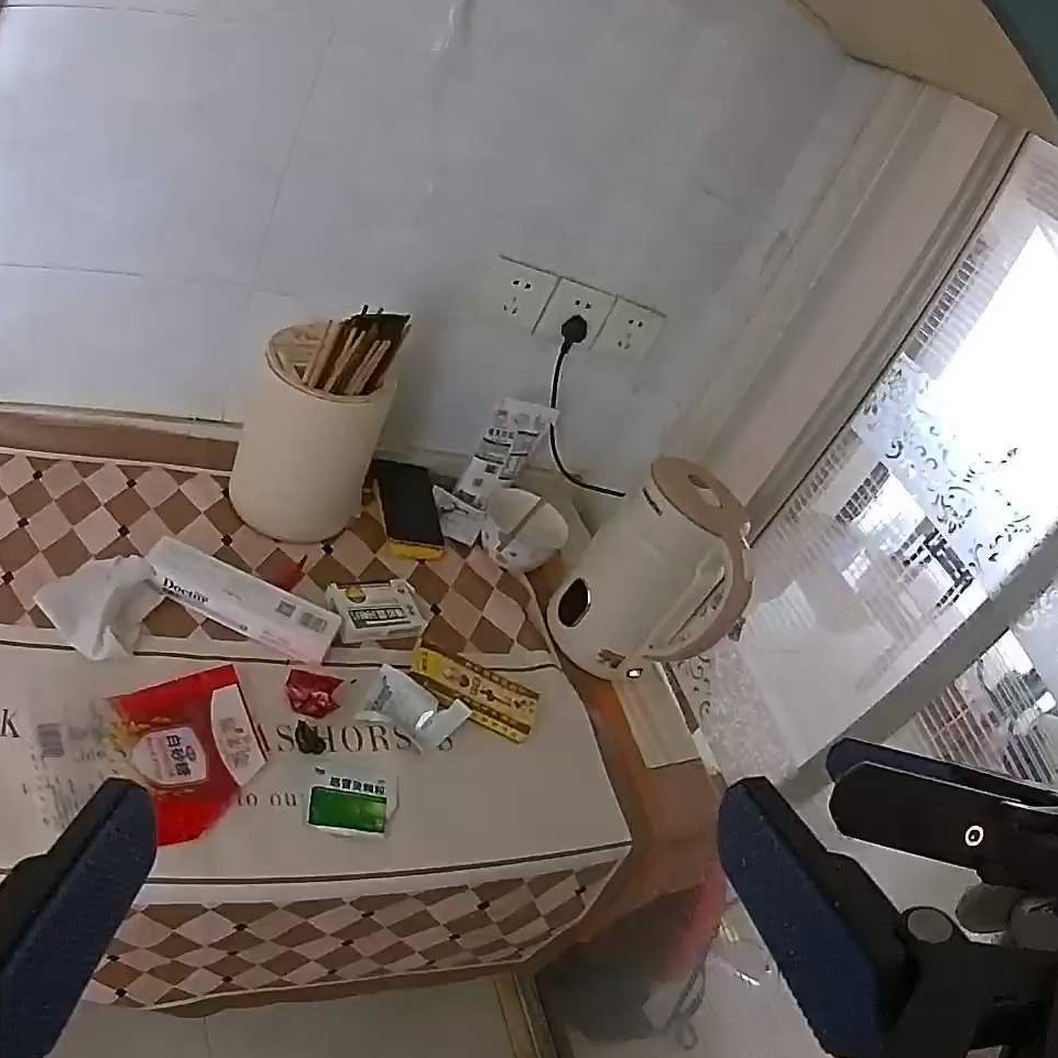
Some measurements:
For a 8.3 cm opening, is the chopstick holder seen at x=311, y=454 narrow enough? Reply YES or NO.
NO
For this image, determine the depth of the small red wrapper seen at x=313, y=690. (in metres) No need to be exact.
0.60 m
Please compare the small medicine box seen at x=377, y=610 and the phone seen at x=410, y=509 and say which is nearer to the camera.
the small medicine box
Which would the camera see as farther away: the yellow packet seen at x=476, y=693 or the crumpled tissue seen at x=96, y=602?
the yellow packet
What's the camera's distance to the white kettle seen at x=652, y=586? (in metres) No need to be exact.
0.67 m
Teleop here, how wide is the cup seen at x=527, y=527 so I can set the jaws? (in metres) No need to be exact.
0.09 m
